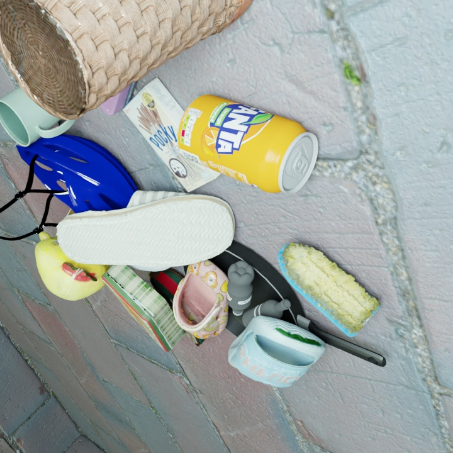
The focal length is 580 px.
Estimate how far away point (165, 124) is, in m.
0.760
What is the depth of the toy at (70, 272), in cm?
99.1
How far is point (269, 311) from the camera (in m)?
0.797
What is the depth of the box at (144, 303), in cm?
97.8
